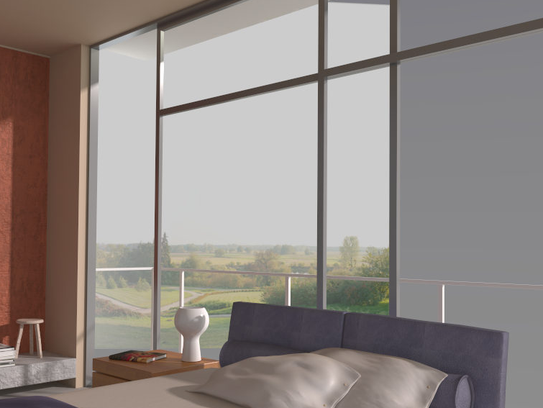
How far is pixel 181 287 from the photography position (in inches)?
239

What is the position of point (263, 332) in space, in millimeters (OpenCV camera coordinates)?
(-46, 754, 3711)

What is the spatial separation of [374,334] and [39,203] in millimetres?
4034

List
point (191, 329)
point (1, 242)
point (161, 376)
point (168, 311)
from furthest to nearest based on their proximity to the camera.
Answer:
1. point (168, 311)
2. point (1, 242)
3. point (191, 329)
4. point (161, 376)

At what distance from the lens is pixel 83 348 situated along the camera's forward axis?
5.73 m

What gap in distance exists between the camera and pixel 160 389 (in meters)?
3.18

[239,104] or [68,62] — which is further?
[239,104]

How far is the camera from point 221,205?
22.9 m

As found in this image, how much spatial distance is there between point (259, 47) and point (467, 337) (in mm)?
21584

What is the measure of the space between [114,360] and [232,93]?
2.06m

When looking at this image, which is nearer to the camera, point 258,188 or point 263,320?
point 263,320

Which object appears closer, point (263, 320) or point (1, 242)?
point (263, 320)

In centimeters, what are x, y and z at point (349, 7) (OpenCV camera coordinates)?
(286, -726, 2414)

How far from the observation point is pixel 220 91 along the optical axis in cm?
2320

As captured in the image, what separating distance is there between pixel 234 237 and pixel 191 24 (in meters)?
17.8

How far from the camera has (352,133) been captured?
23847 millimetres

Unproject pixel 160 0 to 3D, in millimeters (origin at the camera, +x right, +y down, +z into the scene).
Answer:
(-840, -1540, 4853)

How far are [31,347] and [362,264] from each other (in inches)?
735

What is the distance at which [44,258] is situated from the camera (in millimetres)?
6096

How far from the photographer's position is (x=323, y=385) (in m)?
2.80

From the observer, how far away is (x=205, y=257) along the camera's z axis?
22719 mm

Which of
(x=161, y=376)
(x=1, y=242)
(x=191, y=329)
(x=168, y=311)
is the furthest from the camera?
(x=168, y=311)

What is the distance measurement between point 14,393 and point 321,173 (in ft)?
11.2
